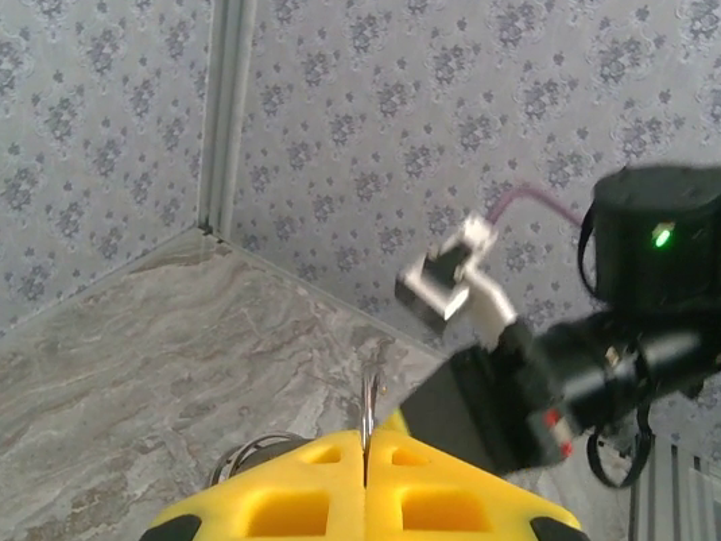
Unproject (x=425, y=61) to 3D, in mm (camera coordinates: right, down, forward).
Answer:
(79, -254, 640)

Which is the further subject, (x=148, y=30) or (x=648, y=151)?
(x=148, y=30)

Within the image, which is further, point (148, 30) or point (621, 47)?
point (148, 30)

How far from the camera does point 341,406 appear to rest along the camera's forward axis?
639 mm

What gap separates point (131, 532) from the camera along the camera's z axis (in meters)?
0.470

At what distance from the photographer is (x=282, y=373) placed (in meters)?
0.659

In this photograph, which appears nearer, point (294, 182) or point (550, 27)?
point (550, 27)

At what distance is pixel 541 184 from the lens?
646 millimetres

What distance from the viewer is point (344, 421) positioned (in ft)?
2.045

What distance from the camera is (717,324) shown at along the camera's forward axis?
270 millimetres

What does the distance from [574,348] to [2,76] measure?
0.542 meters

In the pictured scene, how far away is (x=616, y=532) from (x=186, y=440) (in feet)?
1.592

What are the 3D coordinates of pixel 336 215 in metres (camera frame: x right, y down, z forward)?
(-0.037, -0.084, 0.805)

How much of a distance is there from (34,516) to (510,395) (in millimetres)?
442

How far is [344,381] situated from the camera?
67.3 centimetres

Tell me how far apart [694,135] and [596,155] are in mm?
97

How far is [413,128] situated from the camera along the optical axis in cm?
68.7

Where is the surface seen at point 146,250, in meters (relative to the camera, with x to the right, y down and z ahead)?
(-0.323, -0.030, 0.792)

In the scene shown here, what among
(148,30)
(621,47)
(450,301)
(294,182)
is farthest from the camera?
(294,182)

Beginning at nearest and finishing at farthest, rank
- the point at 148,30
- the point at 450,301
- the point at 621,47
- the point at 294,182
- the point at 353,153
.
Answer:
1. the point at 450,301
2. the point at 621,47
3. the point at 148,30
4. the point at 353,153
5. the point at 294,182

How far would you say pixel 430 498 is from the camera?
0.236 feet

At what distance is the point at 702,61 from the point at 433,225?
35.5 centimetres

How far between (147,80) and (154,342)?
324 mm
